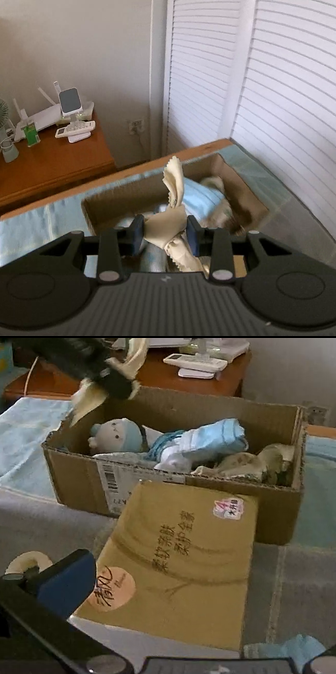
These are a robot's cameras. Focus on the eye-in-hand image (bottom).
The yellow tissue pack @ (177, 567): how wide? 9.2 centimetres.
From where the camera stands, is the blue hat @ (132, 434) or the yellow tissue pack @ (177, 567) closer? The yellow tissue pack.
